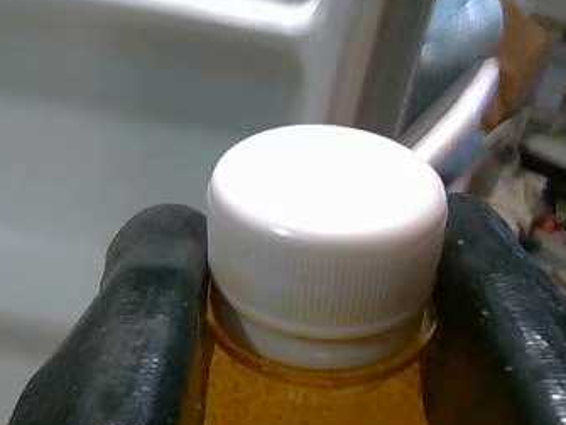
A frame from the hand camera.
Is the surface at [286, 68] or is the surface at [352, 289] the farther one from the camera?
The surface at [286, 68]
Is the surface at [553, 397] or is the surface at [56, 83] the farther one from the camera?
The surface at [56, 83]
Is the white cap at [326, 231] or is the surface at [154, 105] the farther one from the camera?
The surface at [154, 105]
